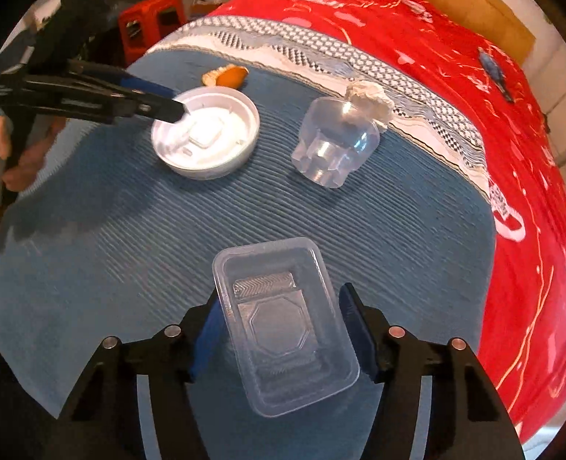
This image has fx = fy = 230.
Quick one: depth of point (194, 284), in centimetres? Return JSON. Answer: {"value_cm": 14.3}
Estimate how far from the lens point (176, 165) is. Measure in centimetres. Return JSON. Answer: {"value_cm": 15.5}
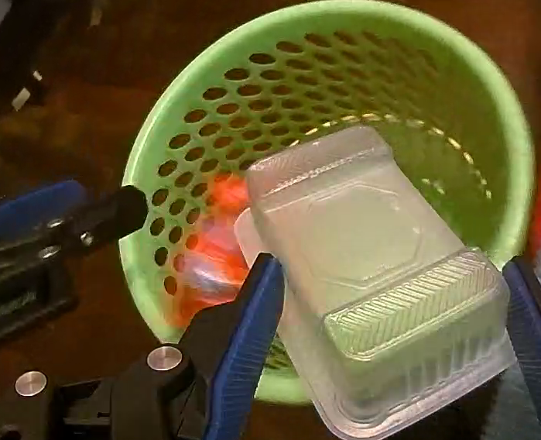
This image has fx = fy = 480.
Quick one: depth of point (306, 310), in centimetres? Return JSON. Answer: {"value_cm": 11.5}
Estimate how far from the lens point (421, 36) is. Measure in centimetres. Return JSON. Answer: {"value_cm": 27.9}
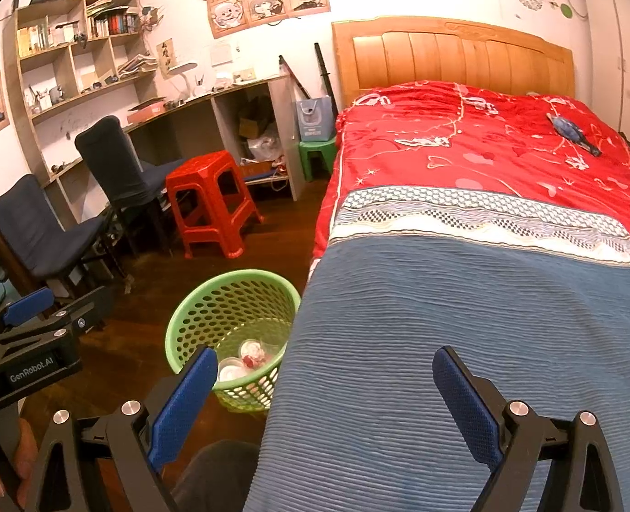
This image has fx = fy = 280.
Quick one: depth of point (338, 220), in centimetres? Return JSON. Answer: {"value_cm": 51.8}
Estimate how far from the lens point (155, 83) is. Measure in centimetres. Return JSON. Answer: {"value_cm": 167.3}
